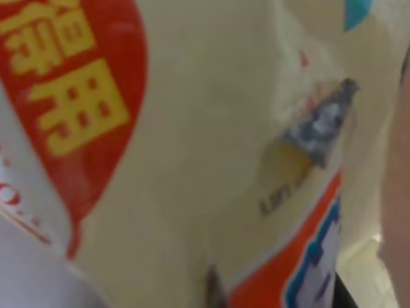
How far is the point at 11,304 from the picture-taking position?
6.98 inches

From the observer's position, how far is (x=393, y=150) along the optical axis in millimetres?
217

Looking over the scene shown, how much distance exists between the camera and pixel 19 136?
0.07m

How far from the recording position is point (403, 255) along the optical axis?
0.734 ft

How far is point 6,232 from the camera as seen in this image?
175mm

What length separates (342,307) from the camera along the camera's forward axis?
0.07 meters

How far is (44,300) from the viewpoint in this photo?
0.18 m

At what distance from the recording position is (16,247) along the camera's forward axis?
0.18m

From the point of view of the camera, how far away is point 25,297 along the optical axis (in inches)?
7.02
